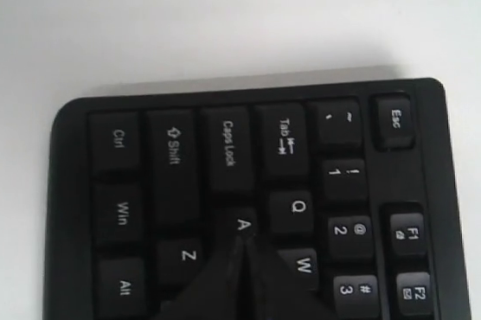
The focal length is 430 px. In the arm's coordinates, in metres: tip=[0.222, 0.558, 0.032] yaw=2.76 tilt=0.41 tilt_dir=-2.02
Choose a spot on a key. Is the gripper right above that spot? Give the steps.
Key: at (241, 224)
Spot straight below the gripper: (237, 264)
Gap right in the image ≈ 0.000 m
Gap up in the image ≈ 0.016 m
Image right, in the arm's axes = (cos(yaw), sin(yaw)) = (cos(2.76), sin(2.76)) = (-0.928, 0.372)
Image up, in the arm's axes = (-sin(yaw), cos(yaw)) = (-0.372, -0.928)
Move = gap right · image right + gap up · image up = 0.000 · (-0.928, 0.372) + 0.016 · (-0.372, -0.928) = (-0.006, -0.015) m
Target = tip + move = (0.222, 0.558) + (-0.006, -0.015) = (0.216, 0.543) m
Distance to move = √((-0.006)² + (-0.015)²) = 0.016 m
Lined up (within 0.02 m)? 0.016 < 0.02, so yes
